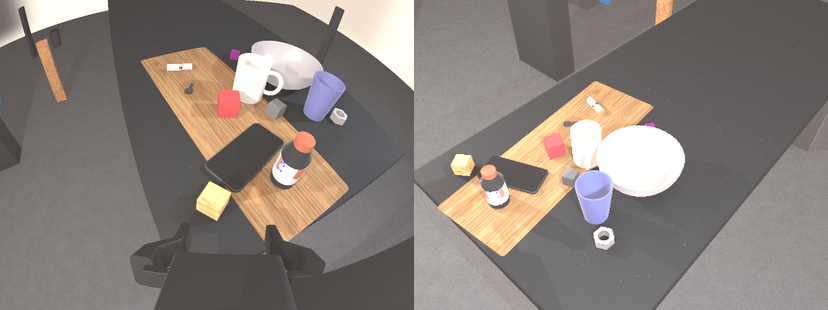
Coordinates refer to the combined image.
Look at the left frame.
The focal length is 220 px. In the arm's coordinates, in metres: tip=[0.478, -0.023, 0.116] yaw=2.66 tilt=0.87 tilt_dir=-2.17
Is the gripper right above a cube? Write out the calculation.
Cube: pixel (212, 200)
Where the gripper would land, going straight down: (212, 264)
Gap right in the picture: about -0.008 m
Gap up in the picture: about 0.082 m
Picture right, in the arm's axes = (cos(yaw), sin(yaw)) = (cos(2.66), sin(2.66)) = (-0.886, 0.463)
Picture up, in the arm's axes = (-sin(yaw), cos(yaw)) = (-0.463, -0.886)
Move = gap right * picture right + gap up * picture up = -0.008 * (-0.886, 0.463) + 0.082 * (-0.463, -0.886) = (-0.031, -0.076) m
Target = tip + move = (0.478, -0.023) + (-0.031, -0.076) = (0.447, -0.099) m
Distance to move = sqrt((-0.031)^2 + (-0.076)^2) = 0.082 m
Lined up (within 0.02 m)? 0.082 >= 0.02, so no
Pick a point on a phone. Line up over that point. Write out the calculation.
Phone: pixel (244, 157)
Where the gripper would land, going straight down: (212, 264)
Gap right in the picture: about 0.042 m
Gap up in the picture: about 0.183 m
Picture right, in the arm's axes = (cos(yaw), sin(yaw)) = (cos(2.66), sin(2.66)) = (-0.886, 0.463)
Picture up, in the arm's axes = (-sin(yaw), cos(yaw)) = (-0.463, -0.886)
Move = gap right * picture right + gap up * picture up = 0.042 * (-0.886, 0.463) + 0.183 * (-0.463, -0.886) = (-0.122, -0.143) m
Target = tip + move = (0.478, -0.023) + (-0.122, -0.143) = (0.356, -0.166) m
Distance to move = sqrt((-0.122)^2 + (-0.143)^2) = 0.188 m
Already lined up (within 0.02 m)? 0.188 >= 0.02, so no
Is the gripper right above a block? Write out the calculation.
Block: pixel (228, 103)
Where the gripper would land, going straight down: (212, 264)
Gap right in the picture: about 0.007 m
Gap up in the picture: about 0.286 m
Picture right, in the arm's axes = (cos(yaw), sin(yaw)) = (cos(2.66), sin(2.66)) = (-0.886, 0.463)
Picture up, in the arm's axes = (-sin(yaw), cos(yaw)) = (-0.463, -0.886)
Move = gap right * picture right + gap up * picture up = 0.007 * (-0.886, 0.463) + 0.286 * (-0.463, -0.886) = (-0.139, -0.250) m
Target = tip + move = (0.478, -0.023) + (-0.139, -0.250) = (0.339, -0.273) m
Distance to move = sqrt((-0.139)^2 + (-0.250)^2) = 0.286 m
Lined up (within 0.02 m)? 0.286 >= 0.02, so no
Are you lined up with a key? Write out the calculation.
Key: pixel (189, 90)
Where the gripper would land, going straight down: (212, 264)
Gap right in the picture: about -0.081 m
Gap up in the picture: about 0.362 m
Picture right, in the arm's axes = (cos(yaw), sin(yaw)) = (cos(2.66), sin(2.66)) = (-0.886, 0.463)
Picture up, in the arm's axes = (-sin(yaw), cos(yaw)) = (-0.463, -0.886)
Move = gap right * picture right + gap up * picture up = -0.081 * (-0.886, 0.463) + 0.362 * (-0.463, -0.886) = (-0.096, -0.358) m
Target = tip + move = (0.478, -0.023) + (-0.096, -0.358) = (0.382, -0.381) m
Distance to move = sqrt((-0.096)^2 + (-0.358)^2) = 0.371 m
Lined up (within 0.02 m)? 0.371 >= 0.02, so no
